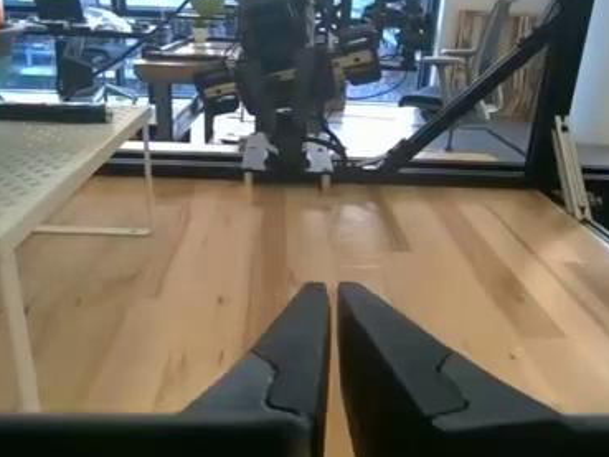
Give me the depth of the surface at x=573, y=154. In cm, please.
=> Somewhere near 72 centimeters.
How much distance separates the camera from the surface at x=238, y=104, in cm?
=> 55 centimeters from the camera.
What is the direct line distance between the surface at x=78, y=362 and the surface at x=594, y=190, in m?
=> Straight line: 0.72 meters.
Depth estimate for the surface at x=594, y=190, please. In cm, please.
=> Somewhere near 78 centimeters.
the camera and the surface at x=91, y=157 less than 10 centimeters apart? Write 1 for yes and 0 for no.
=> 0
